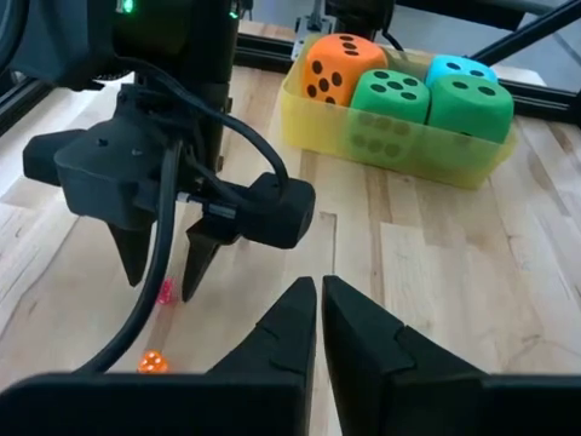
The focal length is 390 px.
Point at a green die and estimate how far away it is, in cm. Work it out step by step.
Location: (392, 97)
Edges: (375, 163), (398, 72)
Apparent size = sqrt((398 - 375)^2 + (163 - 72)^2) = 94 px
Physical size: about 10.4 cm
Depth = focal length * physical size / apparent size = 390 * 10.4 / 94 = 43.1 cm
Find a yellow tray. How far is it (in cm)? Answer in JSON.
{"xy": [448, 158], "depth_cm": 42.1}
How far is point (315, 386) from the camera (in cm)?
27.1
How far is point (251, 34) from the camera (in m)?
0.62
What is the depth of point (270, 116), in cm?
50.1
